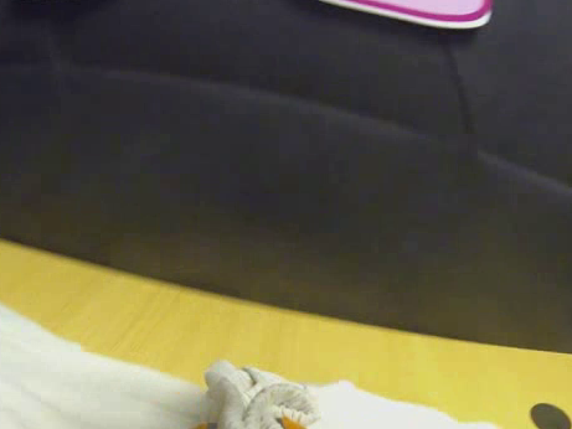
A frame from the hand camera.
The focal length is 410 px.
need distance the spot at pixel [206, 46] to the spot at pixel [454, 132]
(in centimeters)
18.5 centimeters
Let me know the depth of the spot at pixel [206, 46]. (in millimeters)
248 millimeters
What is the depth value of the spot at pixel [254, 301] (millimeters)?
350 millimeters
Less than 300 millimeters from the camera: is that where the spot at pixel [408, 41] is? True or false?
True
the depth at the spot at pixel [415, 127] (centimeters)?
26.5 centimeters
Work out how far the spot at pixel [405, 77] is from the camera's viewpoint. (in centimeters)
24.9 centimeters
